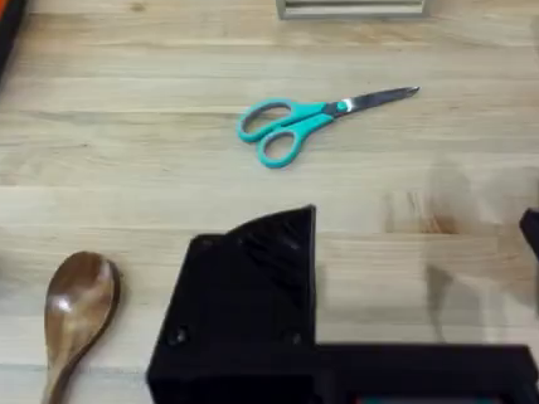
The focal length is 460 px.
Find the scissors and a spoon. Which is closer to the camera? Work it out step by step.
Scissors: at (309, 116), depth ≈ 51.4 cm
Spoon: at (85, 283), depth ≈ 45.2 cm
Compare the depths: 45.2 < 51.4
Closer to the camera: spoon
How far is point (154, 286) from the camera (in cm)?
47.0
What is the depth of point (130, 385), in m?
0.441
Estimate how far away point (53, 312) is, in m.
0.446
